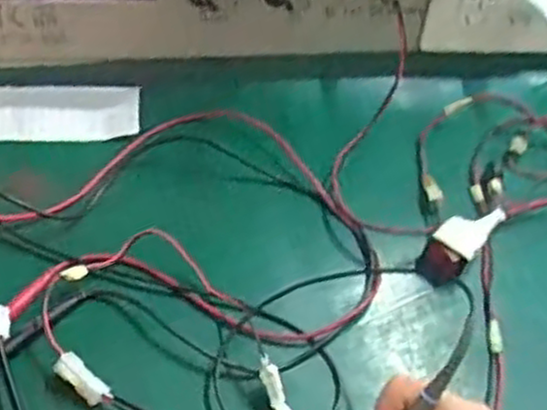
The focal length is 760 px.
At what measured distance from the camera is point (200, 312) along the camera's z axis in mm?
507

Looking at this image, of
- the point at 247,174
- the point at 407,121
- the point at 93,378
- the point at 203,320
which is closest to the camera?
the point at 93,378

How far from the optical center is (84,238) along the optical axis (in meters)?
0.536

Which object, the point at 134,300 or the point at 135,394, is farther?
the point at 134,300

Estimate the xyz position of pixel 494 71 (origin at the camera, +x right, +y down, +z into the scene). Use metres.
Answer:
(0.179, -0.108, 0.661)

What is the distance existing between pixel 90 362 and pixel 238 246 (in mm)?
143

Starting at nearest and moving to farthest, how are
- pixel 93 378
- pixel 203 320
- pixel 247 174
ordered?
pixel 93 378 < pixel 203 320 < pixel 247 174

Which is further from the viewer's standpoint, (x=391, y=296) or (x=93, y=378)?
(x=391, y=296)

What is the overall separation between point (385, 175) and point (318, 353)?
0.238 m

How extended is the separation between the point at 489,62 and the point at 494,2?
1.92 inches

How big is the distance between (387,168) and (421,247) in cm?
15.3

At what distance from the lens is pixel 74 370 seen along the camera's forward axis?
0.454 m

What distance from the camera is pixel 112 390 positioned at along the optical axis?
17.87 inches

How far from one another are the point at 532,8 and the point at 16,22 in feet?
1.312

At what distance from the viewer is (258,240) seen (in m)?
0.558

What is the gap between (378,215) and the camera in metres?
0.696

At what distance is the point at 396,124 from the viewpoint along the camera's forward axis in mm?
681

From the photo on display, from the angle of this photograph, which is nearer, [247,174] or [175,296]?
[175,296]

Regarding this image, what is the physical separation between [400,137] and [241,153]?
16.1cm

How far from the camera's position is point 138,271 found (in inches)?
20.64

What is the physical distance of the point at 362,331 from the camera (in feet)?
1.686

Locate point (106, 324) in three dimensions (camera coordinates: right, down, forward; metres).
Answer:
(-0.110, 0.078, 0.489)

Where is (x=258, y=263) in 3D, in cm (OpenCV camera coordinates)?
(-1.1, 4.2, 54.9)
